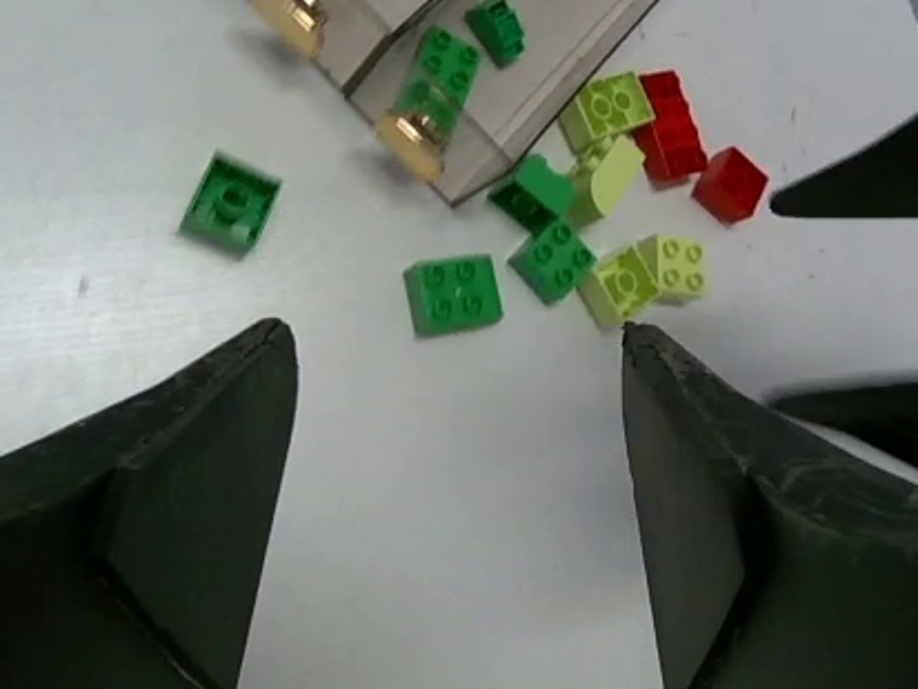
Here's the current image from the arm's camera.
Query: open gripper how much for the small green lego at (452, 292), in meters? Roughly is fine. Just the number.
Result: 0.04
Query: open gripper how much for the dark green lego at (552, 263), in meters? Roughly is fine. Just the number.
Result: 0.03
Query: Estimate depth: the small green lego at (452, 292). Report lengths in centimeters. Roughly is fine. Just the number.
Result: 41
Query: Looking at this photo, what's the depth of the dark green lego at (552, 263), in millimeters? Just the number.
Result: 444
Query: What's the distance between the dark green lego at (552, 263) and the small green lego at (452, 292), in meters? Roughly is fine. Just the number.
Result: 0.06
